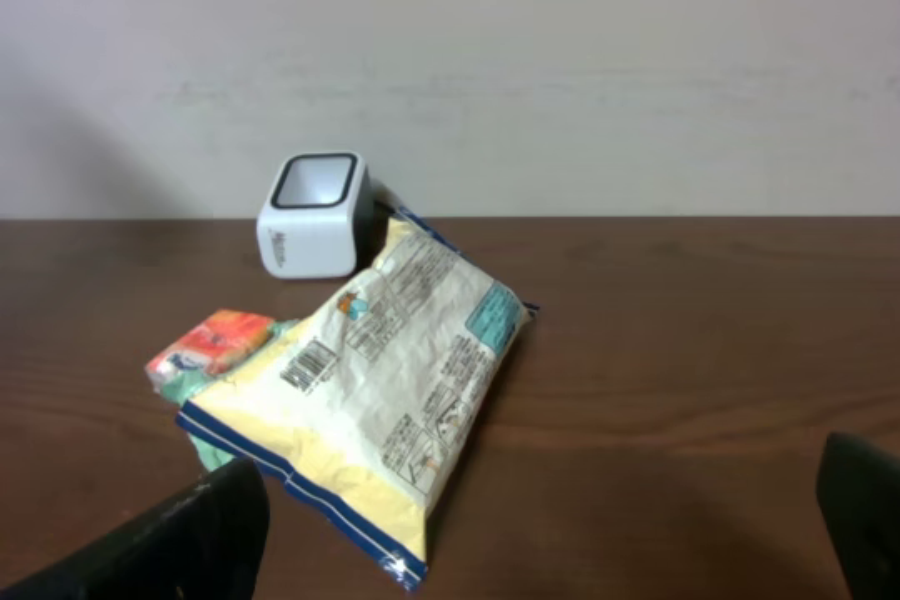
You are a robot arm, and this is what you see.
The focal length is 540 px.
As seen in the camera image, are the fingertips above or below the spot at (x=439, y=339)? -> below
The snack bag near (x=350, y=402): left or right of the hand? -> left
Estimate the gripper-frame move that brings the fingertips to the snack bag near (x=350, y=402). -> 8.6 cm to the left, 8.2 cm down and 14.3 cm forward
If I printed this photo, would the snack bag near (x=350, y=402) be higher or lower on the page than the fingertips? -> higher
